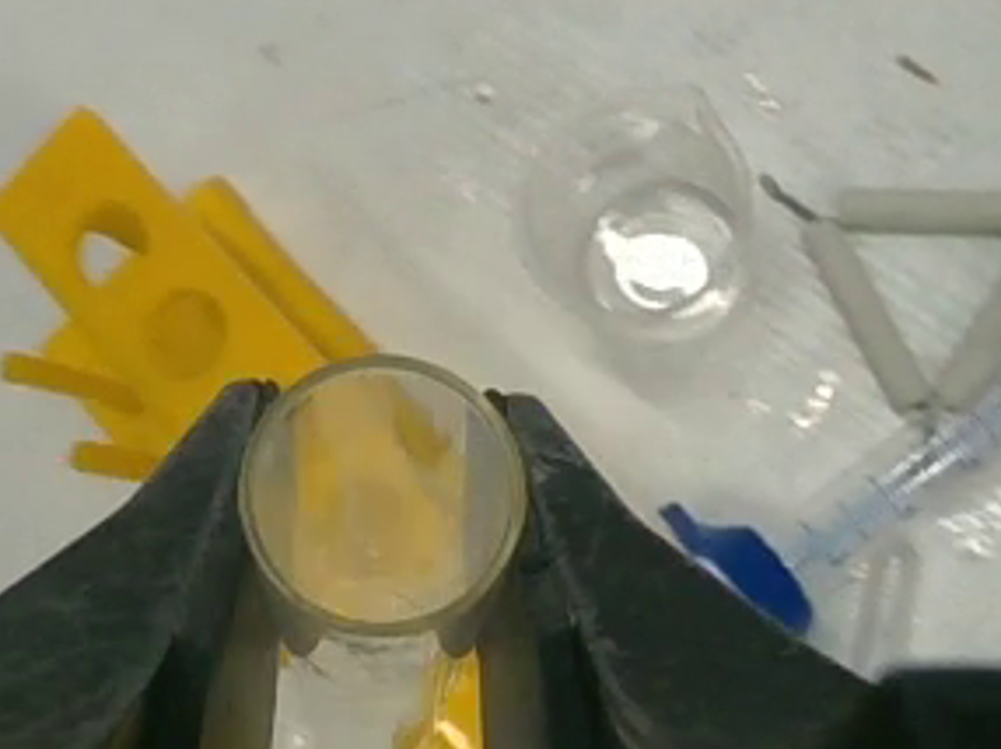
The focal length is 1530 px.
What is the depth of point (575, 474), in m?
0.12
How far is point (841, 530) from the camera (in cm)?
40.1
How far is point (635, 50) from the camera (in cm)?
44.7
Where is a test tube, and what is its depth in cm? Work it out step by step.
Location: (383, 460)
Endpoints: (239, 506), (477, 616)
Size in the image = sqrt((477 - 239)^2 + (616 - 506)^2) = 262 px
Real size: about 2.0 cm
Distance from the camera = focal length * real size / size in the image = 1530 * 2.0 / 262 = 11.7 cm
